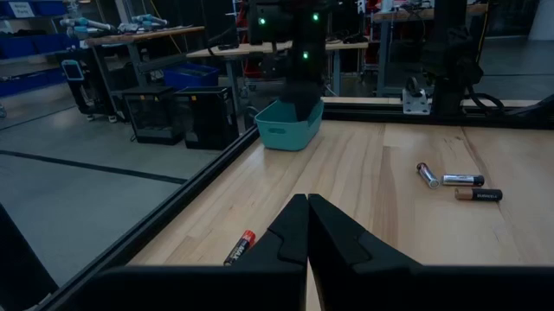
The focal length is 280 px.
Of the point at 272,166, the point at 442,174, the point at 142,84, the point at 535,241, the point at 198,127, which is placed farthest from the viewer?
the point at 142,84

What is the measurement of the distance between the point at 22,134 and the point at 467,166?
461.3cm

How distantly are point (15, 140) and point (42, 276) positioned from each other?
129.20 inches

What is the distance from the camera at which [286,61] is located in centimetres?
47.2

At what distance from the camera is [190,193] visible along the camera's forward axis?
0.406 metres

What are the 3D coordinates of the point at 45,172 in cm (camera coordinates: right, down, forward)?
(-205.7, 12.6, 244.3)

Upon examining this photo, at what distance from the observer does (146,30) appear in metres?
3.375

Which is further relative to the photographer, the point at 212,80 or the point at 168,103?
the point at 212,80

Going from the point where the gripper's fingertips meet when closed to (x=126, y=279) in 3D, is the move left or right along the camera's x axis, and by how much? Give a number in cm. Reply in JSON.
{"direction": "left", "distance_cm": 2.9}

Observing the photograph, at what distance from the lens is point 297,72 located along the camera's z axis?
18.36 inches

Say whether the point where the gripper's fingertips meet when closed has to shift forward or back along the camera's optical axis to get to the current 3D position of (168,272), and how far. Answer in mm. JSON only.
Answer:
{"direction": "back", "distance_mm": 75}

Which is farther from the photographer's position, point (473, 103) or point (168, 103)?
point (168, 103)

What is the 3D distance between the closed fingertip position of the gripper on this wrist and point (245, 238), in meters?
0.214

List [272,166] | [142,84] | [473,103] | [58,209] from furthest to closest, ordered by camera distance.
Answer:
[142,84]
[58,209]
[473,103]
[272,166]

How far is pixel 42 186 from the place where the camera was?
87.34 inches

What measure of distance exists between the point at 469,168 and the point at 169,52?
407.4 centimetres

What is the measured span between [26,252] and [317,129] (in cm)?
107.6

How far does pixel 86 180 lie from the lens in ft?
7.298

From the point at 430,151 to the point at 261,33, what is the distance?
1.110 ft

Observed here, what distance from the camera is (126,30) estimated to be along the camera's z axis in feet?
10.859

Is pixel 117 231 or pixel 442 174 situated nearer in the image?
pixel 442 174

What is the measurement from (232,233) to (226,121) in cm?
220.8

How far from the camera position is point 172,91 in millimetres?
2668

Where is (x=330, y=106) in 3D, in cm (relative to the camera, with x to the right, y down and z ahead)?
(12.4, -12.4, 67.6)

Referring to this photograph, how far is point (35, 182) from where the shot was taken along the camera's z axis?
2291mm

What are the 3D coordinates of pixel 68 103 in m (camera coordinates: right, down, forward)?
(-3.429, -0.897, 4.527)

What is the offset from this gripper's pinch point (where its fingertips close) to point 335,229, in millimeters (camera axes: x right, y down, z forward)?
(5, 0, -36)
